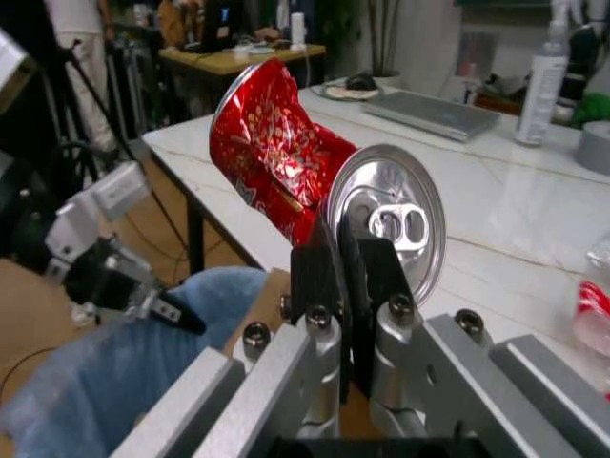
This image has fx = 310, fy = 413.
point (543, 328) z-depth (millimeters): 317
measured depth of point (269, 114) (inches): 6.2
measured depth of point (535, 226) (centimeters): 44.7
